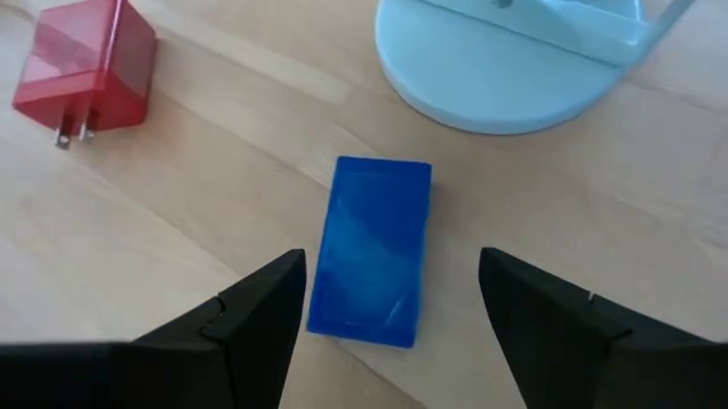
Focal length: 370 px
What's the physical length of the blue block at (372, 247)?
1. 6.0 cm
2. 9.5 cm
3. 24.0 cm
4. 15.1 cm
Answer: 1
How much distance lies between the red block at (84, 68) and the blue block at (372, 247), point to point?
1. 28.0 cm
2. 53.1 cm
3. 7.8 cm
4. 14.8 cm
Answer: 4
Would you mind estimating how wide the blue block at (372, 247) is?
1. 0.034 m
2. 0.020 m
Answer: 1
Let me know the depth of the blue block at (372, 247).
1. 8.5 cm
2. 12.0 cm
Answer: 2
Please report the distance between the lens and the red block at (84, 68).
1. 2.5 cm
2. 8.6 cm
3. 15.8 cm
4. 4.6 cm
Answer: 3
